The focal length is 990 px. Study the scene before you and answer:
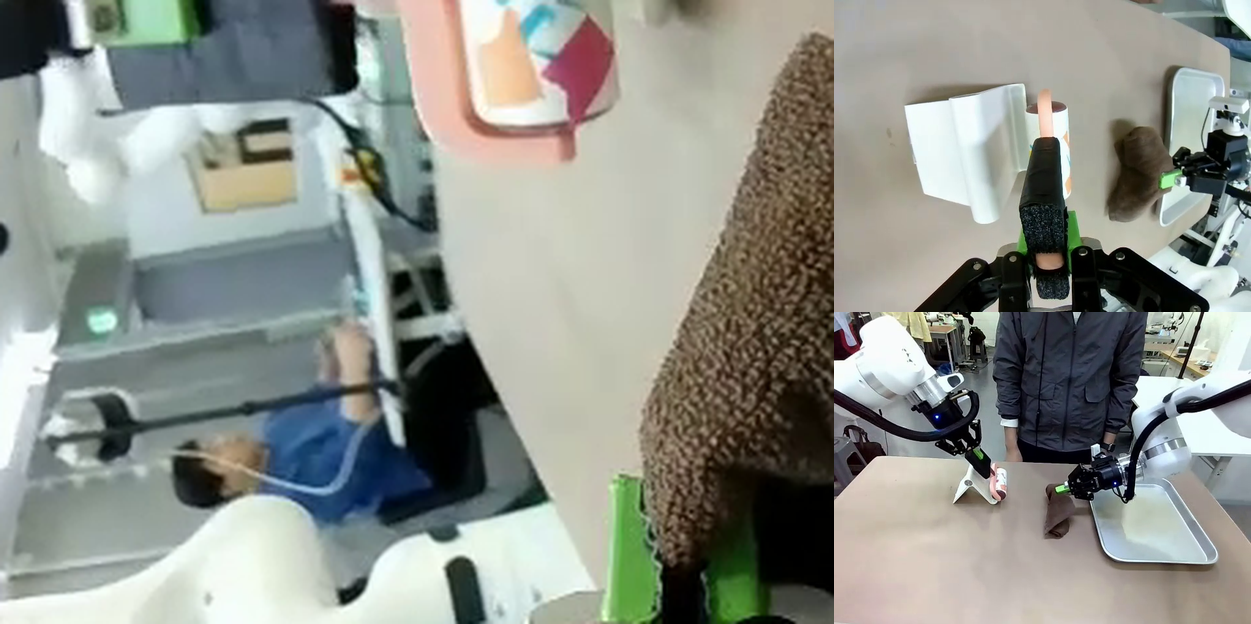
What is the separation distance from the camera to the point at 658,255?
35.9cm

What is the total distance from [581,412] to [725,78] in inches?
10.25

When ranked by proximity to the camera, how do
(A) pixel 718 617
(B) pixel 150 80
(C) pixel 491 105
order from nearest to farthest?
(A) pixel 718 617
(C) pixel 491 105
(B) pixel 150 80

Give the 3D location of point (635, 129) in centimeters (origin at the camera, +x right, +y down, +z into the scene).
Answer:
(8.1, -6.7, 35.6)

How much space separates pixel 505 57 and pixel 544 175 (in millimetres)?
229

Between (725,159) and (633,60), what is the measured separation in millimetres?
74

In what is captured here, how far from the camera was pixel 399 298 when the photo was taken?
2.425 meters

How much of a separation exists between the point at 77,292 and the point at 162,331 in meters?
0.649

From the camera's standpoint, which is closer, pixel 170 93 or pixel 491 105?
pixel 491 105

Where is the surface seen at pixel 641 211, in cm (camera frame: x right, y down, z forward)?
(8.5, -3.8, 36.8)

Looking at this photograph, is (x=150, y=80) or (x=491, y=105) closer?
(x=491, y=105)

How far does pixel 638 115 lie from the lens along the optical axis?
350mm

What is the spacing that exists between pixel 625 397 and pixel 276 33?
223 millimetres

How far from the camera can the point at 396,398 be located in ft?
7.842

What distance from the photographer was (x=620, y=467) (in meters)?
0.453

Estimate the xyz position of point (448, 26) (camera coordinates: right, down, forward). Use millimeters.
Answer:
(8, -81, 275)

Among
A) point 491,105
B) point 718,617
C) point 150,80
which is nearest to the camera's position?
point 718,617

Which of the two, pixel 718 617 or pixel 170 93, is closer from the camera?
pixel 718 617

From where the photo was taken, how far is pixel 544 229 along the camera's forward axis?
1.674 ft

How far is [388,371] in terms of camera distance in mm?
2362

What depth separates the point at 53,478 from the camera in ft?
14.409

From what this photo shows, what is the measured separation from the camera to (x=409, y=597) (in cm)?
72.3

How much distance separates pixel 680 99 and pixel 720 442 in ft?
0.736
